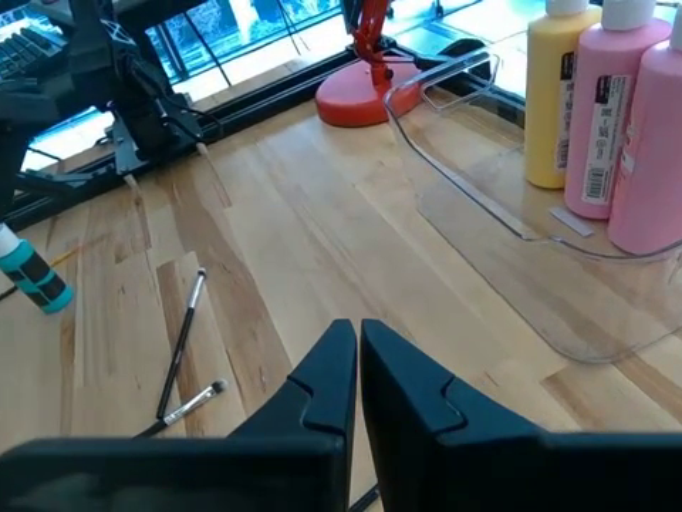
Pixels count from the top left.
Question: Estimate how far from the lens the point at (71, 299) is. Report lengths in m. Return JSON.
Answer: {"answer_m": 0.464}

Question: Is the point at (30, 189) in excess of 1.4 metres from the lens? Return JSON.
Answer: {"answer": false}

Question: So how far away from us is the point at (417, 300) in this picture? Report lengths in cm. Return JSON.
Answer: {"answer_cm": 35.9}

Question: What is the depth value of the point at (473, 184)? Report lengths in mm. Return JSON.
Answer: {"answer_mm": 446}

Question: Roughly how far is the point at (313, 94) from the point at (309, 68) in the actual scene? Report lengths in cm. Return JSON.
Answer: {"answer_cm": 6.5}

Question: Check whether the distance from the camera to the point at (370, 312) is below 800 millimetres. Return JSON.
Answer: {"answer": true}

